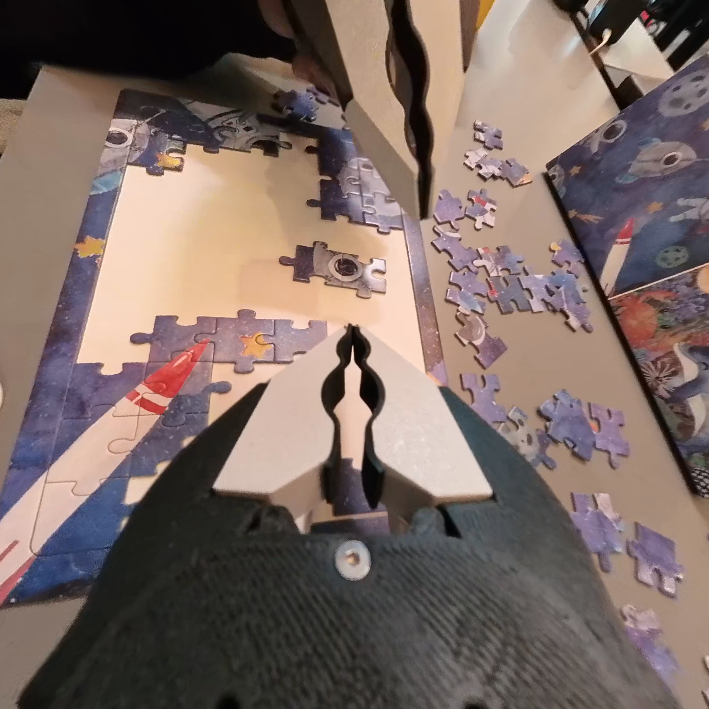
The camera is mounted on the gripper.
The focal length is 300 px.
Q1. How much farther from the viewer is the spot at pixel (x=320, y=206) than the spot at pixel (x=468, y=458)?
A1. 14.6 centimeters.

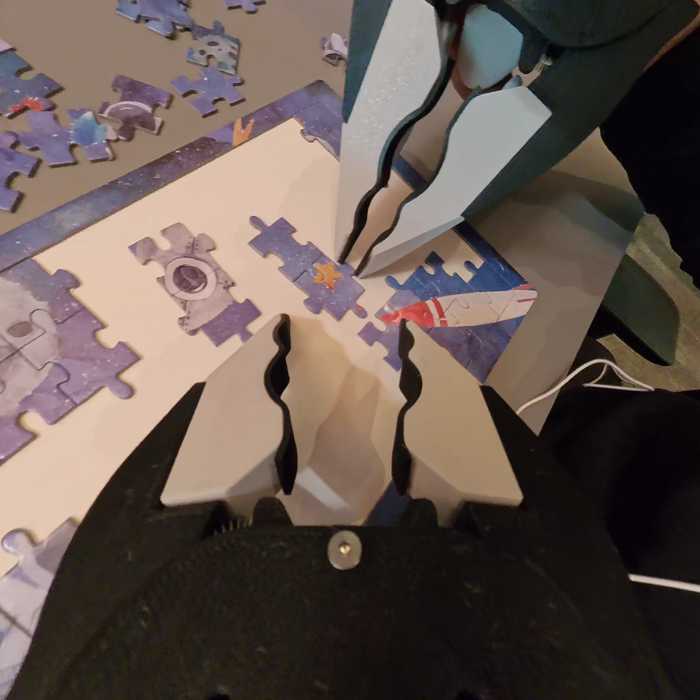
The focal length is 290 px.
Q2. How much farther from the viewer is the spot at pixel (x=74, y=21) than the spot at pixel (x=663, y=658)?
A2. 4.9 centimeters.

